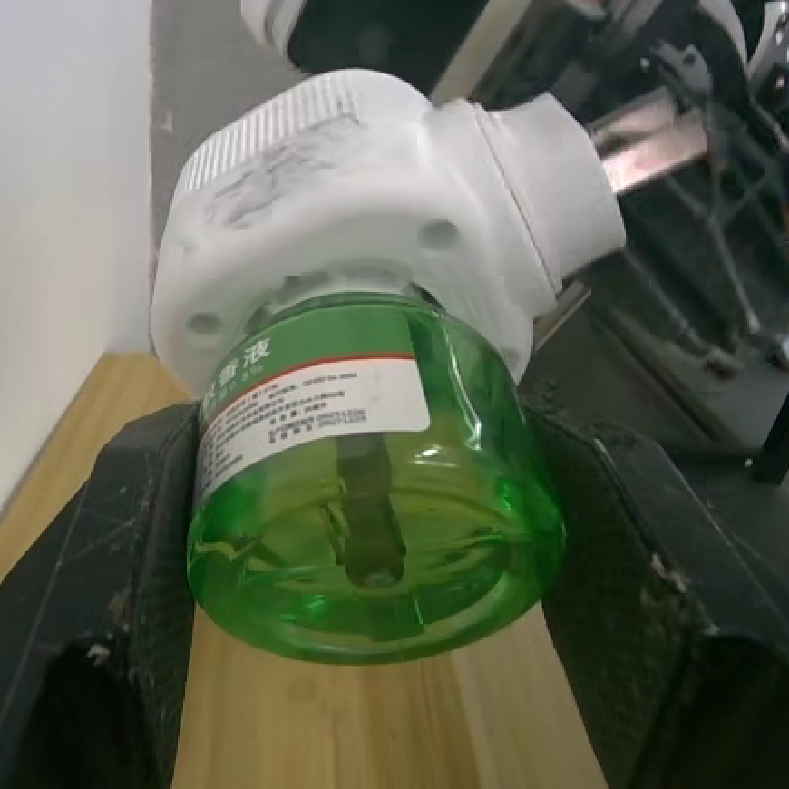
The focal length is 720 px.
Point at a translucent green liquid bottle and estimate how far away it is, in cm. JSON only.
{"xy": [436, 512], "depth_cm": 6.9}
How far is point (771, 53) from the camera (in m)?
0.246
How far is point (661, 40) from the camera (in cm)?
12.3
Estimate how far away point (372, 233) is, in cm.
8.9
